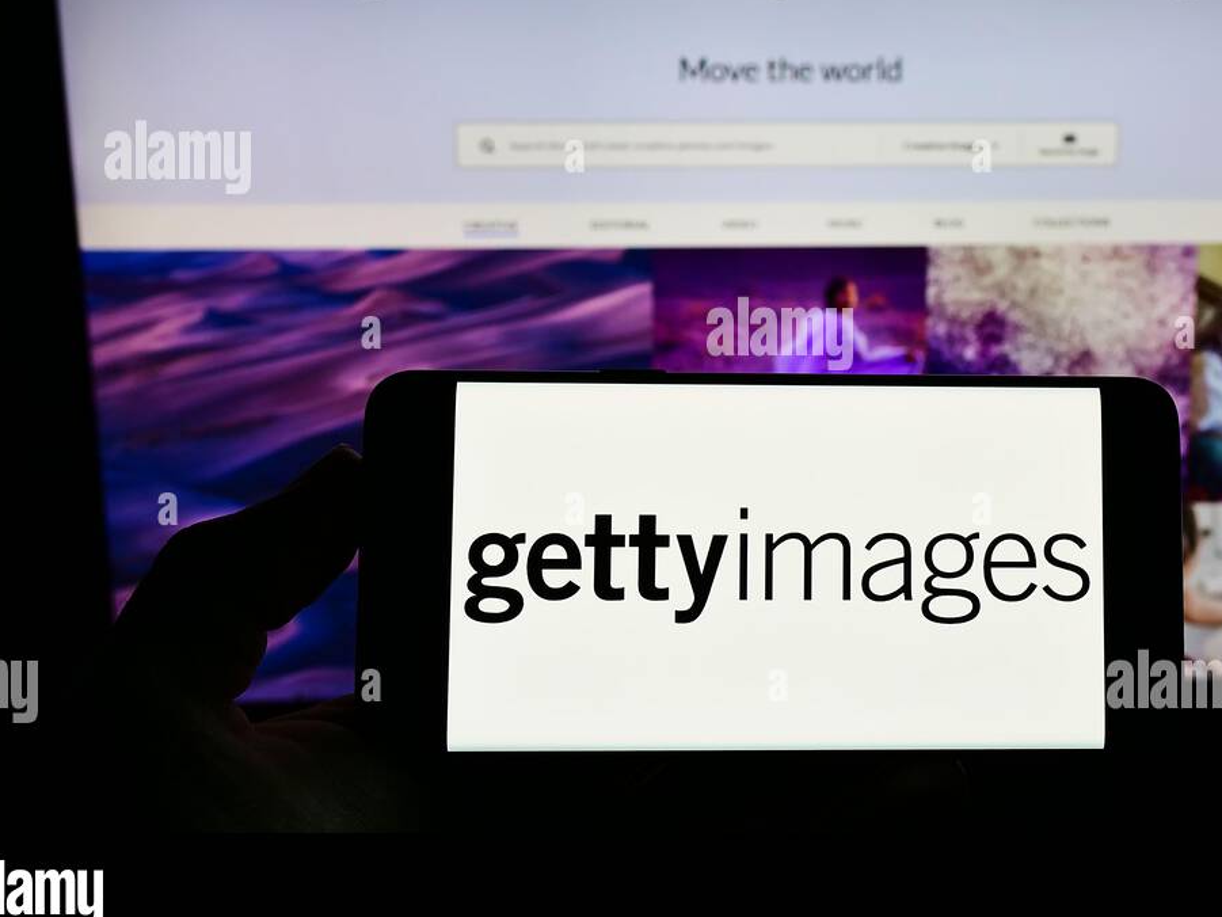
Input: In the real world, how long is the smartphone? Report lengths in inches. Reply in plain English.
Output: Somewhere around 6.1 in.
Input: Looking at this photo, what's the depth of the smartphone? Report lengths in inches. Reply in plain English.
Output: It's 9.4 in away.
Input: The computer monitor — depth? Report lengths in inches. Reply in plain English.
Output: The camera is 15.3 in from the computer monitor.
